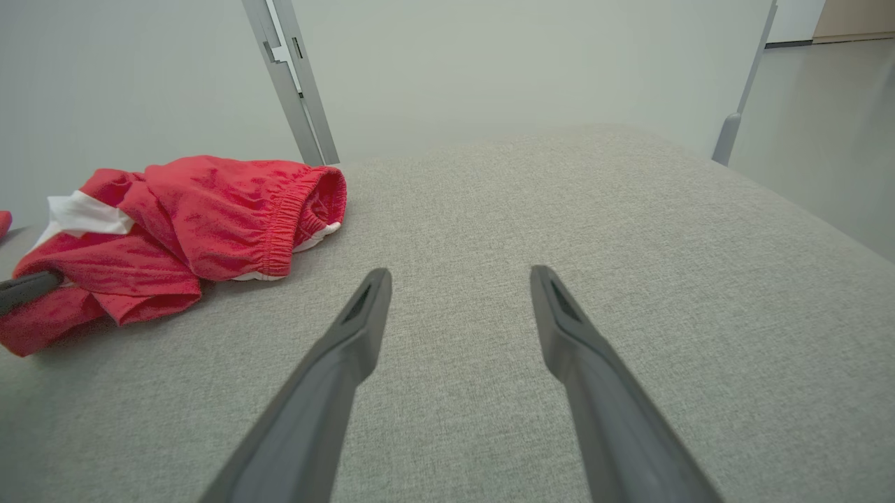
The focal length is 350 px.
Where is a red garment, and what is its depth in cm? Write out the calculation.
Position in the image: (225, 214)
Edge pixels: (146, 170), (185, 308)
Apparent size = sqrt((185 - 146)^2 + (308 - 170)^2) = 143 px
True size: about 10.0 cm
Depth = focal length * true size / apparent size = 350 * 10.0 / 143 = 24.5 cm
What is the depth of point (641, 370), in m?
0.18
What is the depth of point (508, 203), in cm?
32.0
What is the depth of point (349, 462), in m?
0.17
